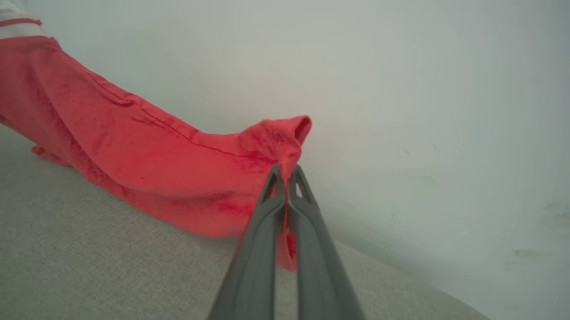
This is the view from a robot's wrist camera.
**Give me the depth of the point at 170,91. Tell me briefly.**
It's roughly 40.5cm from the lens.

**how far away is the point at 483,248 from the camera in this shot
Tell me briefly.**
The camera is 35.3cm from the point at 483,248.

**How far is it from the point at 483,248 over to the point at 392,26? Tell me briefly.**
Straight line: 38.6cm.

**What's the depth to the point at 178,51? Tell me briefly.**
About 35.3cm from the camera.

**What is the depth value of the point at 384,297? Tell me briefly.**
Maybe 25.5cm.

